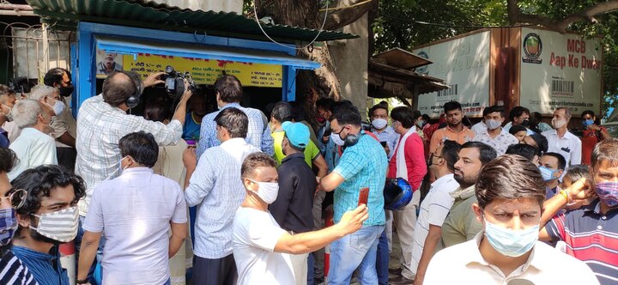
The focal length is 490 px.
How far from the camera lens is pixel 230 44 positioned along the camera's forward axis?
17.8 ft

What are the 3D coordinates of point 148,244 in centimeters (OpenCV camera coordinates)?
(-101, 64, 310)

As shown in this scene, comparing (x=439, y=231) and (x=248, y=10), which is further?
(x=248, y=10)

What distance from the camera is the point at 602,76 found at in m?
12.0

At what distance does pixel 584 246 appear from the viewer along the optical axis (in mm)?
2326

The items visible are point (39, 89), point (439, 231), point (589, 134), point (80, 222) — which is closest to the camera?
point (439, 231)

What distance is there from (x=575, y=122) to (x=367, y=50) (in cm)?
578

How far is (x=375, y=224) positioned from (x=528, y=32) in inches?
328

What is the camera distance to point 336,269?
13.0 feet

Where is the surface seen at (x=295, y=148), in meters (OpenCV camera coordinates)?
(-0.11, 0.04, 3.95)

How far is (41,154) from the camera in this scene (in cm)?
381

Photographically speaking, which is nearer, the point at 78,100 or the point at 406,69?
the point at 78,100

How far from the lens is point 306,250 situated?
2404mm

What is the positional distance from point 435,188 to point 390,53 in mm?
5753

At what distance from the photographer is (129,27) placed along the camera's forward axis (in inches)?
194

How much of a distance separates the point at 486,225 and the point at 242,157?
7.09ft

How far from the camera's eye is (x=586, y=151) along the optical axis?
321 inches

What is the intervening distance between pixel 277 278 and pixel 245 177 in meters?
0.60

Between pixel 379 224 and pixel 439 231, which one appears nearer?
pixel 439 231

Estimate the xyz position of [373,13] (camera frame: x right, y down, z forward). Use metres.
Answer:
(1.26, -2.52, 9.60)

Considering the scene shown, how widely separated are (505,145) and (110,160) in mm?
4752

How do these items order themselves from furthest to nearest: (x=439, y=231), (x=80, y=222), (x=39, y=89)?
(x=39, y=89) → (x=80, y=222) → (x=439, y=231)

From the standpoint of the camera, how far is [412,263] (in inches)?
141
